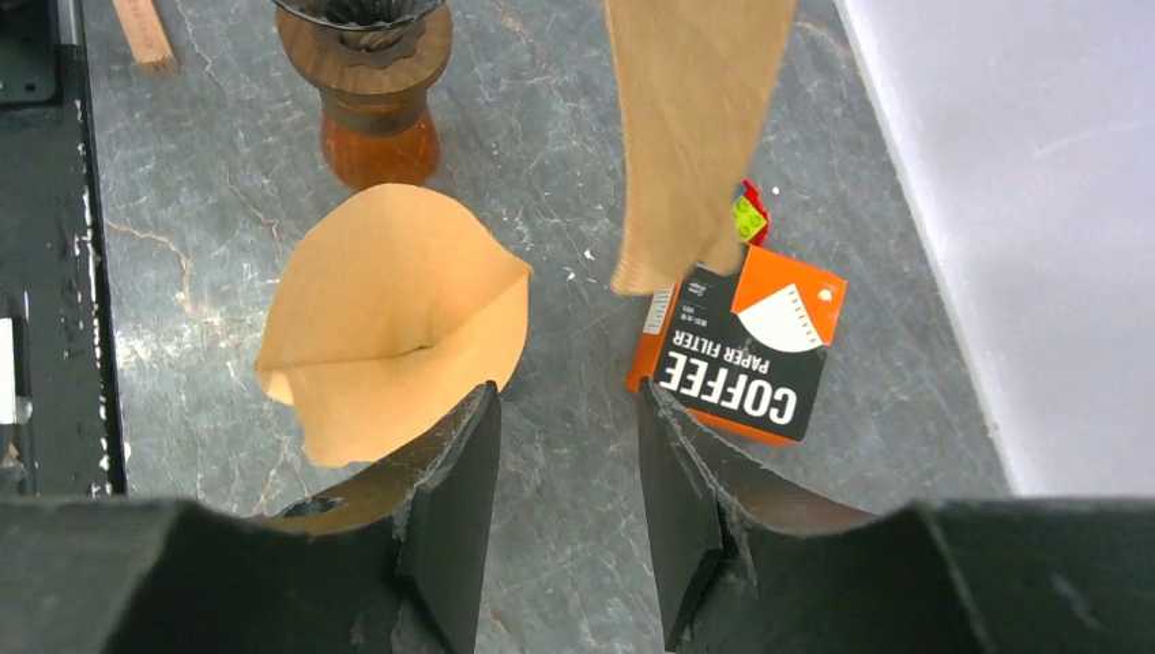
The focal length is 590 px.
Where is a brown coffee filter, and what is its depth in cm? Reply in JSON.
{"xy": [398, 312], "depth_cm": 28.8}
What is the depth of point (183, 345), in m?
0.410
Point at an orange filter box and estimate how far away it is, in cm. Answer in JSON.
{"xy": [740, 327], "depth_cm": 43.9}
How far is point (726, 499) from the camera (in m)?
0.078
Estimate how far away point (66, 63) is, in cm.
43.4
